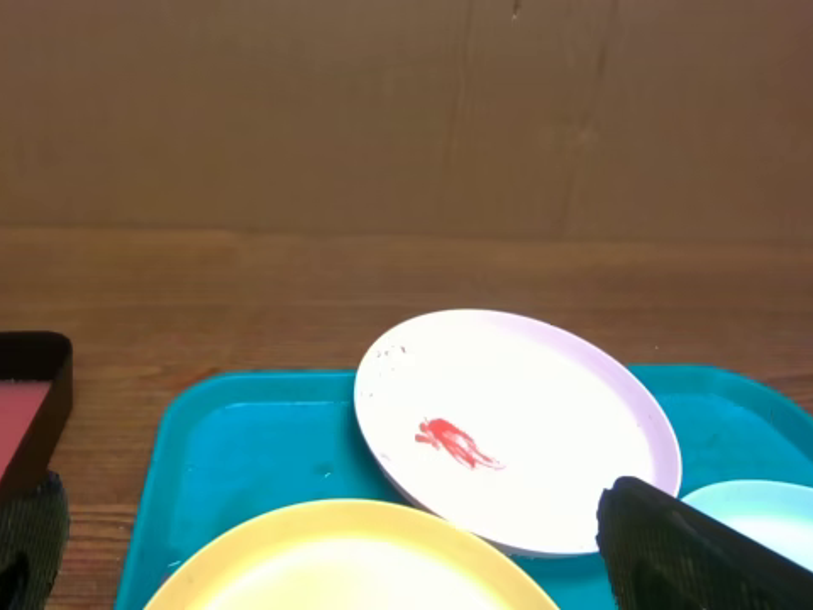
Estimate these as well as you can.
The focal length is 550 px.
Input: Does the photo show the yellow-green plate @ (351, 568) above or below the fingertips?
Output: Below
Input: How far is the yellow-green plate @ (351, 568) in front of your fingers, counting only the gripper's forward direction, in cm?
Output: 10.5
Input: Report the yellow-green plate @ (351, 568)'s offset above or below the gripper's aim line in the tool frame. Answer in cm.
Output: down: 15.0
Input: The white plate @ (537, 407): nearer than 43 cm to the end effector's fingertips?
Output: Yes
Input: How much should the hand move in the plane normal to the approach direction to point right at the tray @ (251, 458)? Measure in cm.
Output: left: 4.8, then down: 14.5
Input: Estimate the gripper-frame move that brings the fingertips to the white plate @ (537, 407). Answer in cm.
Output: right: 13.0, then down: 14.1, then forward: 21.8
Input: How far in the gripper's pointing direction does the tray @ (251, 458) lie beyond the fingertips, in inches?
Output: 6.9
